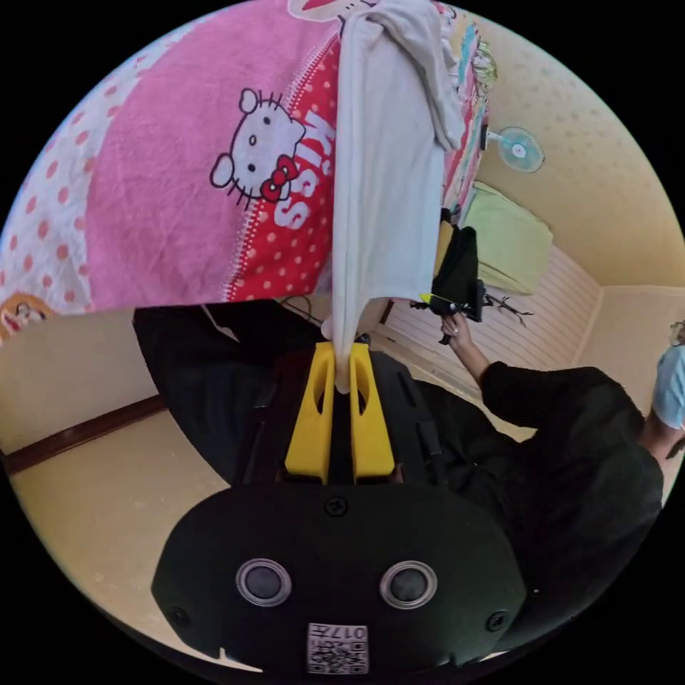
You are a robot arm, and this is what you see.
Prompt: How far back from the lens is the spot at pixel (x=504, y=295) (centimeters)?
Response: 186.1 cm

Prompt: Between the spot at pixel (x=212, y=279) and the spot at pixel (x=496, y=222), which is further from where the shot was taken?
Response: the spot at pixel (x=496, y=222)

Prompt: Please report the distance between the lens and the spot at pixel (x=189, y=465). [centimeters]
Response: 47.8 cm

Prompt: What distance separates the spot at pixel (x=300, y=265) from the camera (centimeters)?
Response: 19.5 cm

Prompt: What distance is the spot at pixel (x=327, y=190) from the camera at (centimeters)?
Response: 15.4 cm

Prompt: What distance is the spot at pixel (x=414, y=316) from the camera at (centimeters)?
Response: 263.4 cm

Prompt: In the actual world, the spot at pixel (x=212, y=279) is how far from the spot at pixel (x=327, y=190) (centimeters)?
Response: 13.2 cm

